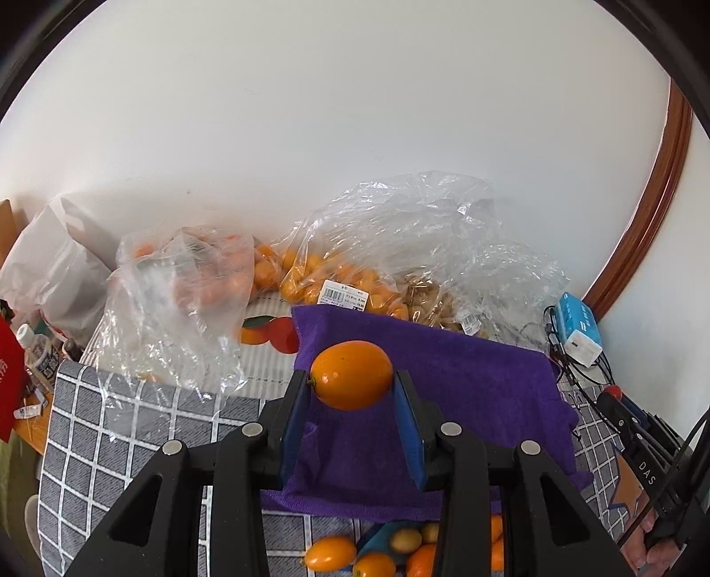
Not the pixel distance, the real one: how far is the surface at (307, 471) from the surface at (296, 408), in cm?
13.5
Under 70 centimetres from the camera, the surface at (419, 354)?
Yes
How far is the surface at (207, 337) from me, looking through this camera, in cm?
23.8
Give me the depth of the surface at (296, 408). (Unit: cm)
8.8
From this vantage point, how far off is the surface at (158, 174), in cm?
29.0
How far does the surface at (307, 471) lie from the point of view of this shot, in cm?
18.4
